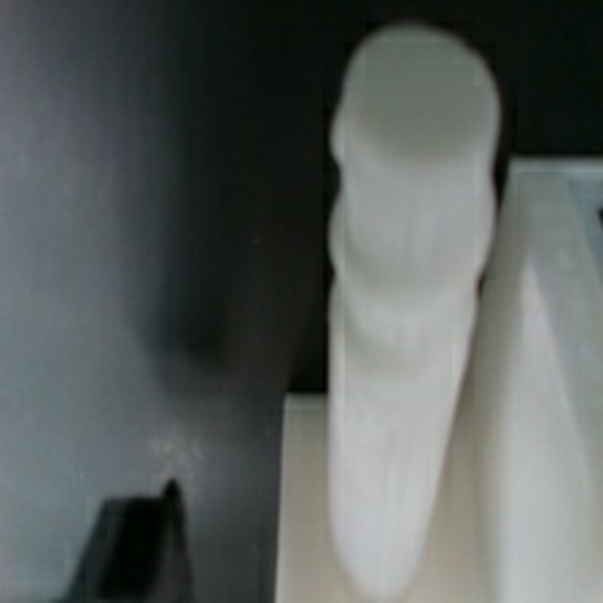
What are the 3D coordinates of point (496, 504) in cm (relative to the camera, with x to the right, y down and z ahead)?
(2.8, 1.7, 6.3)

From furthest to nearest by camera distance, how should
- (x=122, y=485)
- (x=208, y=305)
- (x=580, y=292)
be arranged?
(x=122, y=485) → (x=208, y=305) → (x=580, y=292)

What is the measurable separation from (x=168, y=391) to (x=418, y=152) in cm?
5.9

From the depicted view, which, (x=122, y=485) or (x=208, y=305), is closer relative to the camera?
(x=208, y=305)

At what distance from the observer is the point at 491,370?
63 millimetres

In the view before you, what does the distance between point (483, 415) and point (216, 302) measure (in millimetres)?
44

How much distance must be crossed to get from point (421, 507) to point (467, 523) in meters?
0.02

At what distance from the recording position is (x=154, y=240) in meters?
0.07

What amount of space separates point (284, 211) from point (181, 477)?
0.166 feet

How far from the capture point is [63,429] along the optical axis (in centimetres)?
8.8

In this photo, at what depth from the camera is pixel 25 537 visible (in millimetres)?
110

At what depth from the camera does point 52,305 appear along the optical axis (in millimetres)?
72

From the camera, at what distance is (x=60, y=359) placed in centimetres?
7.8

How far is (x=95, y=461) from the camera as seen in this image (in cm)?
9.3

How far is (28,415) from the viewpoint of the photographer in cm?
8.6

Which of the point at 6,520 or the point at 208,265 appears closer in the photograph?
the point at 208,265

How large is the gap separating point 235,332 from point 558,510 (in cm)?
4.9

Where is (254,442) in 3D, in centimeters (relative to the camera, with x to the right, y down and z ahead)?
(-1.1, 1.7, 8.7)

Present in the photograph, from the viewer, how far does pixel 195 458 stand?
0.09 metres

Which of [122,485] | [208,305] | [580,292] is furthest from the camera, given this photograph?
[122,485]

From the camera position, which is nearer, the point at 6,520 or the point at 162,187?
the point at 162,187

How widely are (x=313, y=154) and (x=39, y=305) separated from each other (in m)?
0.05

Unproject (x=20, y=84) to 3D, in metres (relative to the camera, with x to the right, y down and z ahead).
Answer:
(-0.036, -0.015, 0.054)
